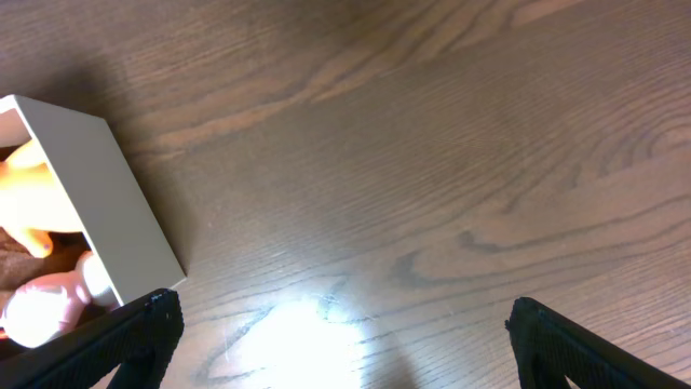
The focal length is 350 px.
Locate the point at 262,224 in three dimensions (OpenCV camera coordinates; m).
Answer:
(-0.082, 0.032, 0.361)

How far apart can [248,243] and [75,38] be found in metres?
0.274

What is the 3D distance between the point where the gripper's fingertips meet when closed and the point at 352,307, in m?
0.283

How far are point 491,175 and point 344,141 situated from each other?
0.157 meters

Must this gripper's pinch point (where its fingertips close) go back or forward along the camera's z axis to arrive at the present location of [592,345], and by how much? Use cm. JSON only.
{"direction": "back", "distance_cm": 2.7}

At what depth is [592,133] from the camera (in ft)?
1.197

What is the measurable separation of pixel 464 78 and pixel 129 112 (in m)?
0.348

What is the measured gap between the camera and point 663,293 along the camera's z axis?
37.0 centimetres

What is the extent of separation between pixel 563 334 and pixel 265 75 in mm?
346

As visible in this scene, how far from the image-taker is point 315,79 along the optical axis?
35.9 centimetres

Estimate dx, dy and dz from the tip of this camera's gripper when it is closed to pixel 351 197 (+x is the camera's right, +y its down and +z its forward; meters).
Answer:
(0.010, -0.030, 0.267)

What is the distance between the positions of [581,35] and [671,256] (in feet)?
0.831

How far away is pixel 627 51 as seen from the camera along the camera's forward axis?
364mm

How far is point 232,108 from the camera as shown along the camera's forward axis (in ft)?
1.175

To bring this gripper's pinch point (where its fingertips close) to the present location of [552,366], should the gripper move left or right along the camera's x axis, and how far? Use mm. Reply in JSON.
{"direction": "right", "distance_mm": 49}

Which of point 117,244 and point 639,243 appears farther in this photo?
point 639,243

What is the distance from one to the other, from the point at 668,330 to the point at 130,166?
1.944 feet

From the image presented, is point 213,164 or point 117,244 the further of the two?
point 213,164

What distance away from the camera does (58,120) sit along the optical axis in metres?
0.286

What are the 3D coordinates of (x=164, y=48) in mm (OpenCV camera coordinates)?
(-182, -148, 356)

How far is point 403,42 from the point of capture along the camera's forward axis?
14.17 inches

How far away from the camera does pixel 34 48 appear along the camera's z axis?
353 millimetres

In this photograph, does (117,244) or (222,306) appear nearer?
(117,244)

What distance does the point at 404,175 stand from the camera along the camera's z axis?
36.3 centimetres

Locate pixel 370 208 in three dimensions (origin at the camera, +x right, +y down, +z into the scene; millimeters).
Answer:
(29, 15, 363)
